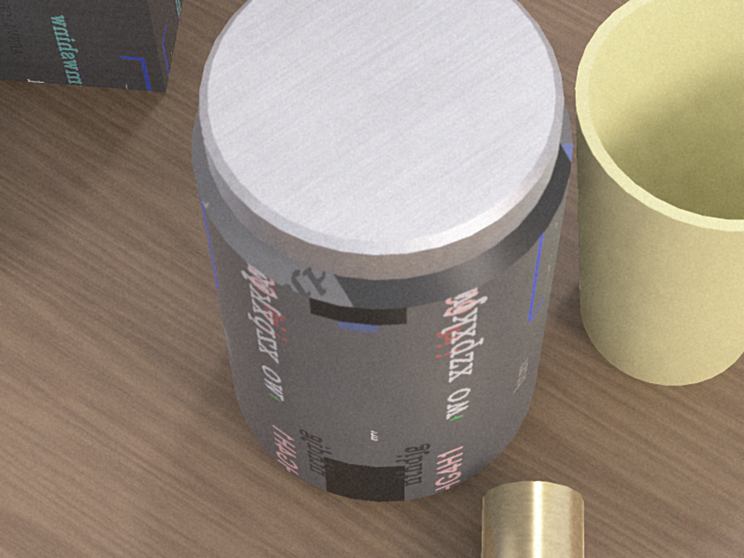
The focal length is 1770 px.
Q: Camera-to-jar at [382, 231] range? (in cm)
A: 36.9 centimetres
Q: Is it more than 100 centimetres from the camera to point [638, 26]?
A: no
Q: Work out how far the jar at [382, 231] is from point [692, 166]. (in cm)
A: 15.7 centimetres
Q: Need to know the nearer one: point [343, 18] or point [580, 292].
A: point [343, 18]
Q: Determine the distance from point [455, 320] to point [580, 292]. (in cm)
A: 11.7 centimetres
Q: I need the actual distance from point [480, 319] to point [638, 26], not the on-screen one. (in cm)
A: 9.3 centimetres
